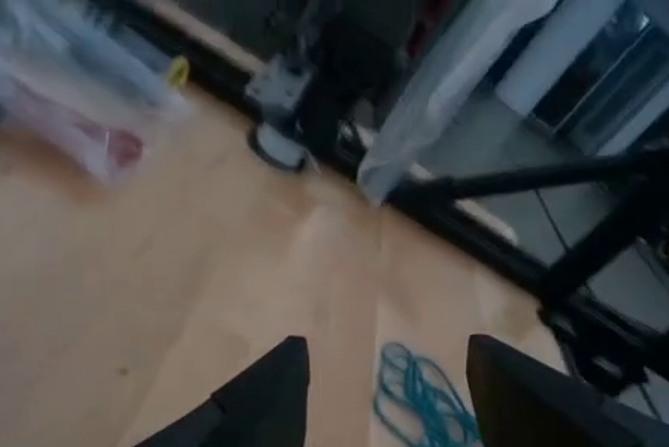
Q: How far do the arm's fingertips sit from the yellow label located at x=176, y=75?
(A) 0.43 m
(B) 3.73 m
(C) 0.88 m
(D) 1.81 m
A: A
